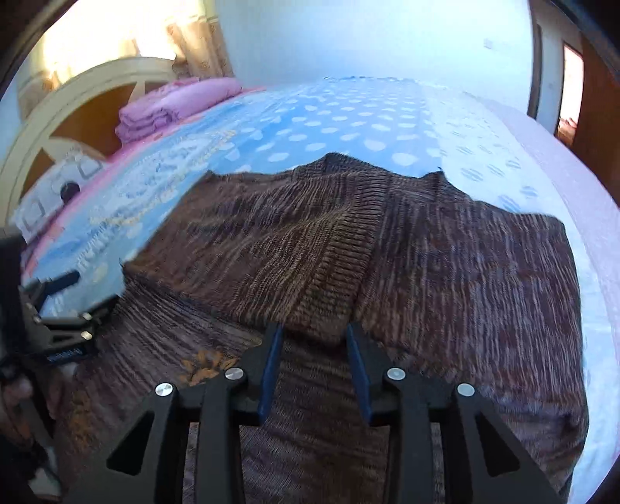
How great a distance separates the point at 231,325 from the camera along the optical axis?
141 mm

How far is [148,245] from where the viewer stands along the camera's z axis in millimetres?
202

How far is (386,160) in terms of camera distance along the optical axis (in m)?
0.252

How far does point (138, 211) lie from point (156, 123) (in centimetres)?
77.3

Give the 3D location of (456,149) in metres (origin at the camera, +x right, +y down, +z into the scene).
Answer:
(0.206, -0.169, 0.265)

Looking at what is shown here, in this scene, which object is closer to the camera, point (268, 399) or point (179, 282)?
point (268, 399)

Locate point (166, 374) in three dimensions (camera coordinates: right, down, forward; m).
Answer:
(-0.097, 0.071, 0.124)

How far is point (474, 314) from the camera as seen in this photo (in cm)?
11.6

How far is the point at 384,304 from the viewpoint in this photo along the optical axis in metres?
0.131

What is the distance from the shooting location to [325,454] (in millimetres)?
87

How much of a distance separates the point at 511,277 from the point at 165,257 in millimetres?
279

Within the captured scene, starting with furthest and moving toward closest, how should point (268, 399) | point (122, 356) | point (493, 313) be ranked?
point (122, 356) > point (493, 313) > point (268, 399)

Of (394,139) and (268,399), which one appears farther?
(394,139)

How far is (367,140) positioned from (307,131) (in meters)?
0.119

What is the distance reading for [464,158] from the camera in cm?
24.7

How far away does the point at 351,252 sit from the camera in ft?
0.488

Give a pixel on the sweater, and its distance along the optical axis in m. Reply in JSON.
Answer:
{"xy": [484, 279], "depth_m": 0.128}
